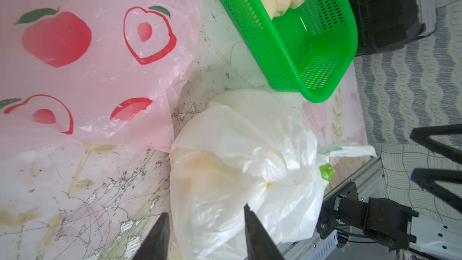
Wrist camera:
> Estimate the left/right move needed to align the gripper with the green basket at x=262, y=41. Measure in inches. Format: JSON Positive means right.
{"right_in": 4}
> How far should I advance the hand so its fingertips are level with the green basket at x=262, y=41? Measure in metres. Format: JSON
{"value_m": 0.31}
